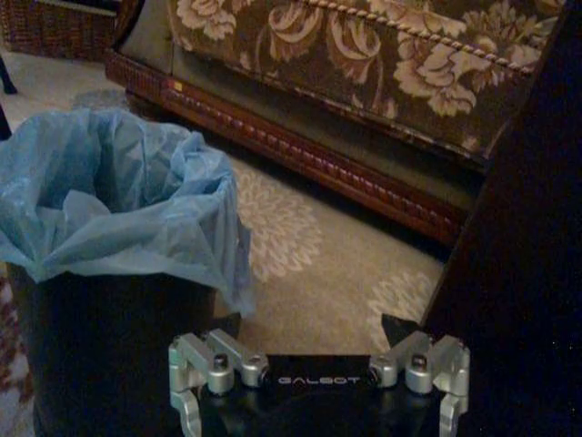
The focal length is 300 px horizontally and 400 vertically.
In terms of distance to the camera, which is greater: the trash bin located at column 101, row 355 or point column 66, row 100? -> point column 66, row 100
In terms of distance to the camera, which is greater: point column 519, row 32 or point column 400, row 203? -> point column 519, row 32
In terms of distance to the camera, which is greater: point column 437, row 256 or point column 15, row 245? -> point column 437, row 256
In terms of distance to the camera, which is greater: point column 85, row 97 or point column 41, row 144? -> point column 85, row 97
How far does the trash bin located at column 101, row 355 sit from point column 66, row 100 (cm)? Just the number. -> 106.0
